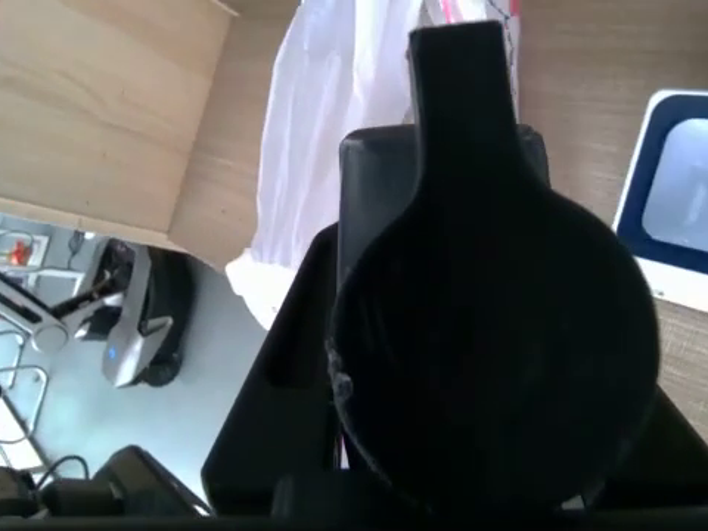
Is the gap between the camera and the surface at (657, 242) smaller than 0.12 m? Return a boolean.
false
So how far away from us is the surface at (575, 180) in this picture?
0.30 m
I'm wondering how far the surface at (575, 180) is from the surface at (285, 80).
0.25 m
